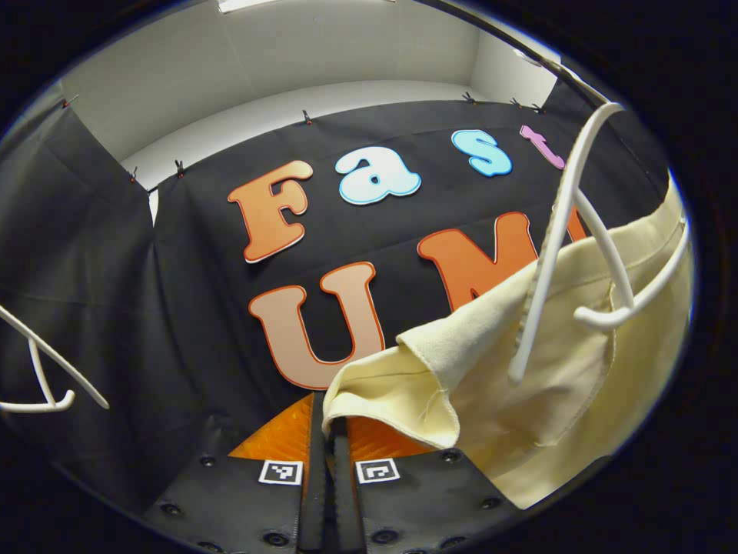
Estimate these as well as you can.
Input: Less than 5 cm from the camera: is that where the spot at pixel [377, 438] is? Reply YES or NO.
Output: NO
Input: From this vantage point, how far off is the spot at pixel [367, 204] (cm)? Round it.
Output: It's 62 cm away.
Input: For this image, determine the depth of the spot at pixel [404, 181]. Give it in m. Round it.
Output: Depth: 0.62 m.
